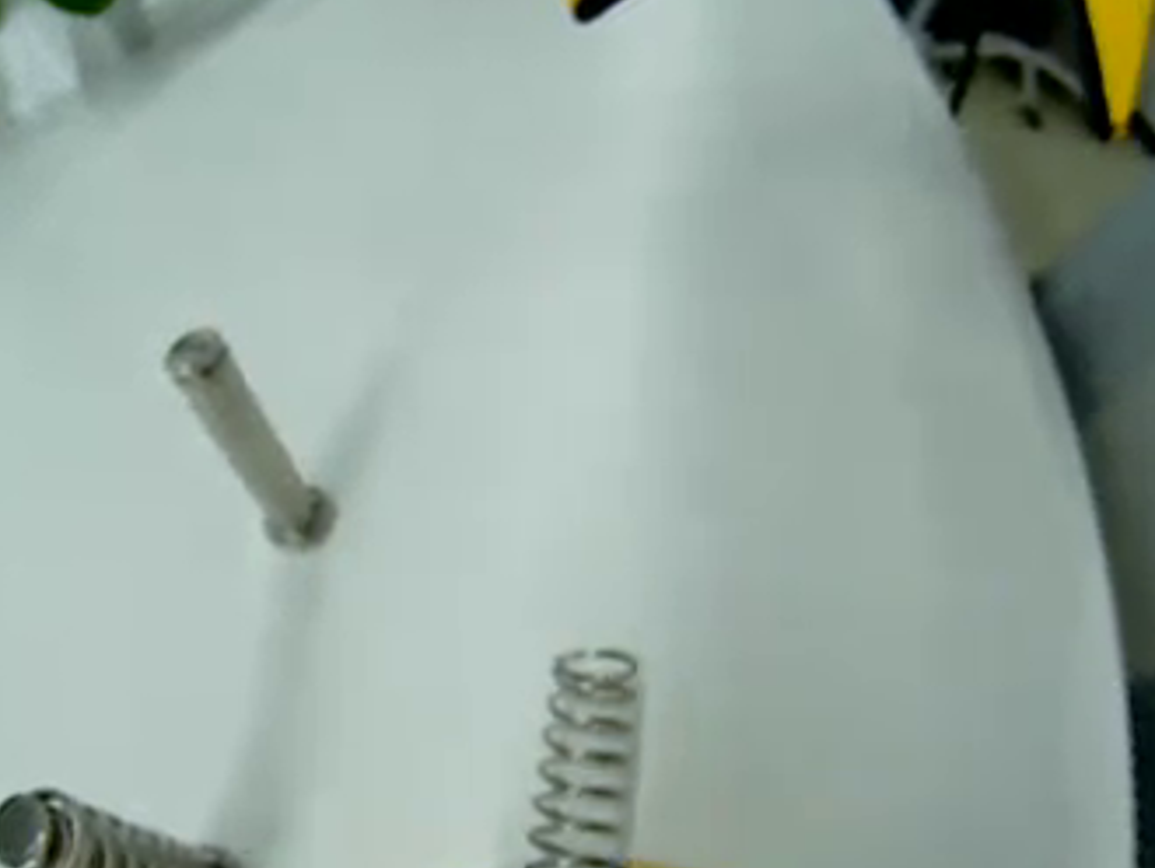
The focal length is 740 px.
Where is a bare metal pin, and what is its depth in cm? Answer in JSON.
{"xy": [246, 439], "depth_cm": 13.7}
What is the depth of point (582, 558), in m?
0.16
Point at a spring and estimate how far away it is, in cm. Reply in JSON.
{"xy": [589, 775], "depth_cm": 13.2}
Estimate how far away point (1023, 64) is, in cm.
163.8
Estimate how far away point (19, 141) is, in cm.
36.4
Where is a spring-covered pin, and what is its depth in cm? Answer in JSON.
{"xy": [113, 859], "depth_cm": 9.2}
